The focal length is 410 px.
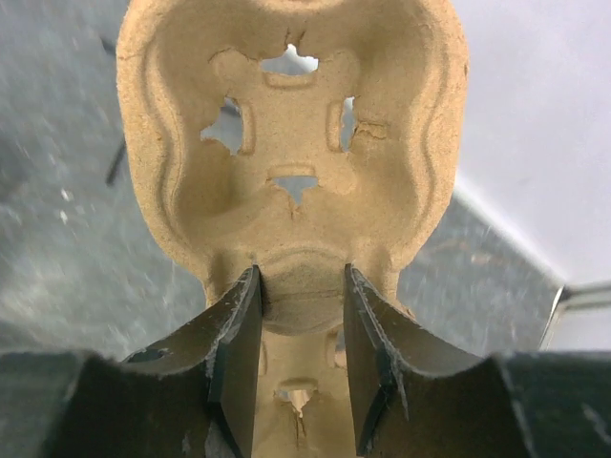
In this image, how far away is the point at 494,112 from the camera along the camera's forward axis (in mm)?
505

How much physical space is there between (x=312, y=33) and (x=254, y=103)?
37mm

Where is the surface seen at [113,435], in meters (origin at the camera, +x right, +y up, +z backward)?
(-0.018, -0.019, -0.038)

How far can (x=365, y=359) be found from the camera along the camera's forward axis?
0.082 m

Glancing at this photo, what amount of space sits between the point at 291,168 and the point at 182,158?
0.052 meters

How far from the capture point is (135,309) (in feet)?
1.464

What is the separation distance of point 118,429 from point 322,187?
14.0 centimetres

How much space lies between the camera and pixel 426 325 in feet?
1.781

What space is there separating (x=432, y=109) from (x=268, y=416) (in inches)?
5.79

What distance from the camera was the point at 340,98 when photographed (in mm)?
161

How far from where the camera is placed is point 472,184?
61.1cm

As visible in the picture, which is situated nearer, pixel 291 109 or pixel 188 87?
pixel 188 87

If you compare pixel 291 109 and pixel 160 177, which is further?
pixel 291 109

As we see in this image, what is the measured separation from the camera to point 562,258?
2.011 ft

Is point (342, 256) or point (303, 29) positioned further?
point (342, 256)

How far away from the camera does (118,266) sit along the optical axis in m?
0.453

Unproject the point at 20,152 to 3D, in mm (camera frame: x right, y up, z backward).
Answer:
(-316, 85, -456)

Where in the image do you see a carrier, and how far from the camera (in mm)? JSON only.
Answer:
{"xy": [287, 143], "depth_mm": 167}
